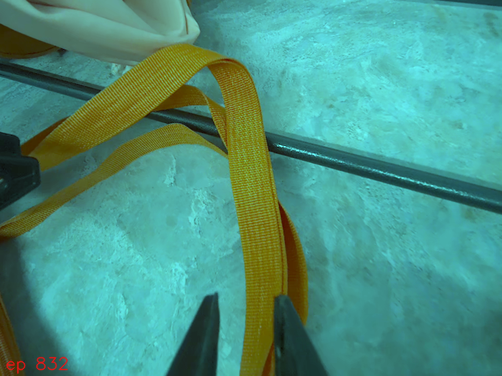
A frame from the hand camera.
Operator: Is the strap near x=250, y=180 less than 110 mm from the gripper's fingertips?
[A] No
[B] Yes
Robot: B
